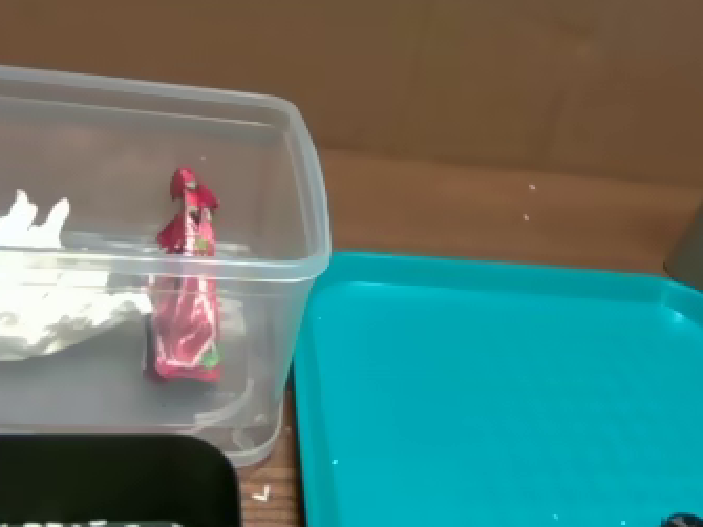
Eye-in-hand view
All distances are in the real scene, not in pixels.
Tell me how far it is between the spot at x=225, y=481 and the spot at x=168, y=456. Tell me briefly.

The distance is about 2.5 cm.

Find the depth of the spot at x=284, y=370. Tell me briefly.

The depth is 28.1 cm.

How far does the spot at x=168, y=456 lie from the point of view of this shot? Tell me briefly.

I'd estimate 25.3 cm.

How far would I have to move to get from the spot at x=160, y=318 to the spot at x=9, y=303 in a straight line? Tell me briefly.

About 5.4 cm, straight-line.

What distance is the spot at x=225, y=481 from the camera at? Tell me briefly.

It's roughly 24.5 cm from the lens.

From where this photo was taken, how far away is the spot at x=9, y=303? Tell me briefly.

Looks like 24.2 cm.

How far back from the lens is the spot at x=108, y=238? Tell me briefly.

It's 41.7 cm away.

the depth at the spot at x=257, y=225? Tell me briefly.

41.4 cm from the camera.

